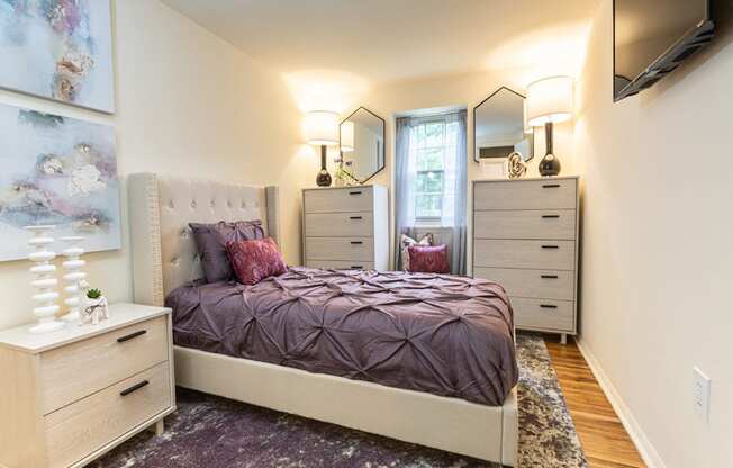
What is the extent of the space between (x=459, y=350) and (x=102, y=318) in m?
1.52

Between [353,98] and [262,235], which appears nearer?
[262,235]

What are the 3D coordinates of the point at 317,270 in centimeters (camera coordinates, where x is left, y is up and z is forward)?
(36, -27, 258)

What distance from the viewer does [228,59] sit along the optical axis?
8.86 ft

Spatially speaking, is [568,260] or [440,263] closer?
[568,260]

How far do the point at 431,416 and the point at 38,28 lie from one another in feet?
7.88

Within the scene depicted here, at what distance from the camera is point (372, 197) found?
10.7ft

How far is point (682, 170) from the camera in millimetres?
1232

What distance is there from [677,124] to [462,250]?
88.8 inches

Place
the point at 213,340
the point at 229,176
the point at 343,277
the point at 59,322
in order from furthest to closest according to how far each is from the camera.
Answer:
the point at 229,176 → the point at 343,277 → the point at 213,340 → the point at 59,322

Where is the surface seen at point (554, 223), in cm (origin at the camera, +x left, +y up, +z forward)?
(-147, 8, 271)

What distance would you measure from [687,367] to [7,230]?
8.74ft

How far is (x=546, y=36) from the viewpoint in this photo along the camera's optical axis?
2629mm

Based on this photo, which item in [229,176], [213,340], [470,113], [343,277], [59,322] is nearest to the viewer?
[59,322]

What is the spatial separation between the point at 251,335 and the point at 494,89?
118 inches

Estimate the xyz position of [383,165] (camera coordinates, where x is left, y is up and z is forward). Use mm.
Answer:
(-186, 728, 3719)

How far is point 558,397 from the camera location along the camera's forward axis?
194cm

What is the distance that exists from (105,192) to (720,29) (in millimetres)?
2555

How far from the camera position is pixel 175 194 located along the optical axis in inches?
84.8

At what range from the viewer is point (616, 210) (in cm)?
193

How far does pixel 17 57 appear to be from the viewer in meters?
1.49

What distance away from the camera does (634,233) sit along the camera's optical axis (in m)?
1.67

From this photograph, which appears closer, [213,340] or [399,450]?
[399,450]
